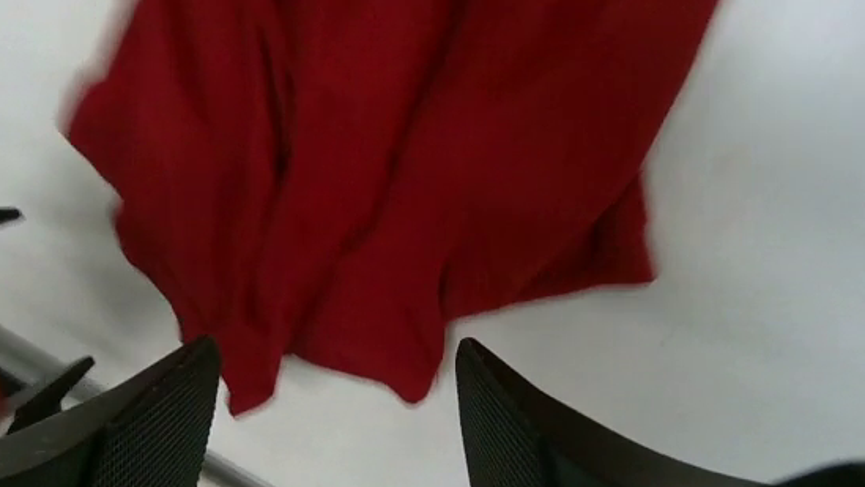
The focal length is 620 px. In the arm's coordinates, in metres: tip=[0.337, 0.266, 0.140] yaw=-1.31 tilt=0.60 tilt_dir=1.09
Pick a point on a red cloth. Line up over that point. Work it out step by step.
Red cloth: pixel (372, 117)
Where the gripper would land: (479, 200)
Offset right in the image ≈ -0.044 m
Offset up in the image ≈ 0.027 m
Image right, in the arm's axes = (cos(yaw), sin(yaw)) = (cos(-1.31), sin(-1.31)) = (0.258, -0.966)
Image up, in the arm's axes = (-sin(yaw), cos(yaw)) = (0.966, 0.258)
Move = offset right * image right + offset up * image up = -0.044 * (0.258, -0.966) + 0.027 * (0.966, 0.258) = (0.015, 0.049) m
Target = tip + move = (0.337, 0.266) + (0.015, 0.049) = (0.352, 0.315) m
Length of the move = sqrt(0.015^2 + 0.049^2) = 0.051 m
Already lined up (within 0.02 m)? 0.051 >= 0.02, so no
